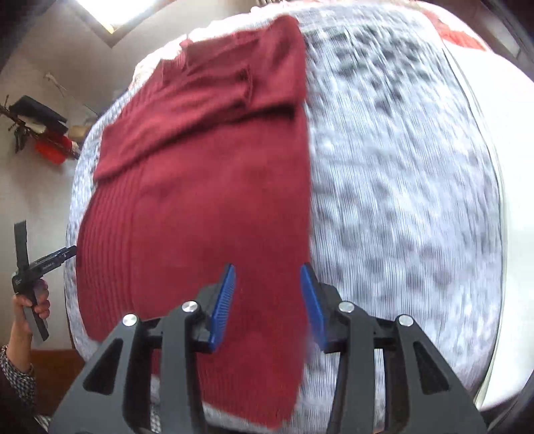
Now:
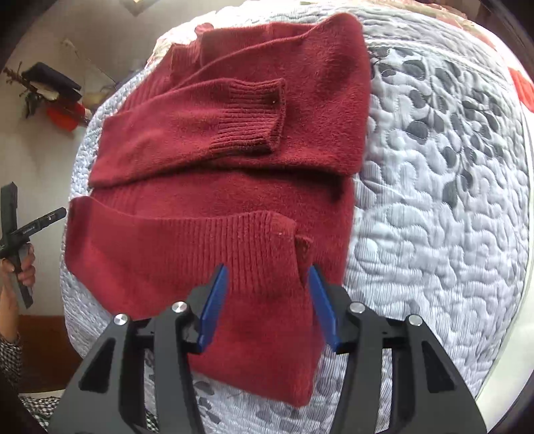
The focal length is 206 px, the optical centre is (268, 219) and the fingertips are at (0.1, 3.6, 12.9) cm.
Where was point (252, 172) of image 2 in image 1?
[233, 122]
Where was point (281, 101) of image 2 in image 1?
[248, 76]
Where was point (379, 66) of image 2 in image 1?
[312, 42]
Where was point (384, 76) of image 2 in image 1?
[316, 48]
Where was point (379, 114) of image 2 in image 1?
[315, 69]
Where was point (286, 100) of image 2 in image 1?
[252, 74]
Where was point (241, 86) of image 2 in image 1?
[220, 74]
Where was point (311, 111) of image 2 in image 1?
[269, 76]
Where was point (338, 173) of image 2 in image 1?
[291, 103]
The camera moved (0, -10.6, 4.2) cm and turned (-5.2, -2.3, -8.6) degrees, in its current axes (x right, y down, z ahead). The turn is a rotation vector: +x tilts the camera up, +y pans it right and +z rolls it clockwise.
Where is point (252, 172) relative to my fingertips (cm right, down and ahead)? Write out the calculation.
In image 1: (233, 122)
Lens distortion: too large to triangulate
Depth by eye: about 18.6 cm
Right of the camera = (x - centre x) * depth / focal length = (252 - 268) * 18.6 / 206 = -1.4 cm
Down from the camera = (y - centre y) * depth / focal length = (172 - 219) * 18.6 / 206 = -4.2 cm
Offset = (right, down, depth) - fingertips = (-1.4, -4.2, 18.6) - (0.1, 3.6, 12.9) = (-1.5, -7.8, 5.7) cm
Would the fingertips close on that exact spot? no
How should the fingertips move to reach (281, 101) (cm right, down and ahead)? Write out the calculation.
In image 1: (248, 76)
Lens distortion: too large to triangulate
Depth by eye: about 17.3 cm
Right of the camera: about 1.2 cm
Down from the camera: about -11.2 cm
Offset = (right, down, depth) - fingertips = (1.2, -11.2, 17.3) - (0.1, 3.6, 12.9) = (1.1, -14.8, 4.4) cm
Would the fingertips close on that exact spot? no
